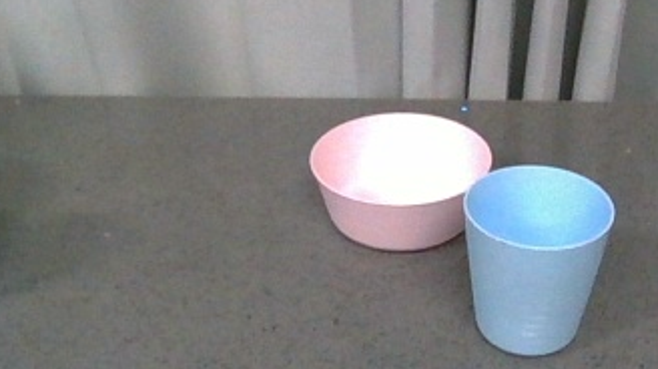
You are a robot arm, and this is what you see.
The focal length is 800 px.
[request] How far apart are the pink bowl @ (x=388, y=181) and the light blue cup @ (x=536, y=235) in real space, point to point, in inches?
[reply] That's roughly 6.6 inches.
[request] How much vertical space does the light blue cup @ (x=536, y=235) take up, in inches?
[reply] It stands 3.3 inches high.
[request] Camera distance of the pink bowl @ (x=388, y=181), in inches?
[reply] It's about 23.5 inches away.
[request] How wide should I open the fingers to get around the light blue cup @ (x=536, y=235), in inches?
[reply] roughly 2.7 inches
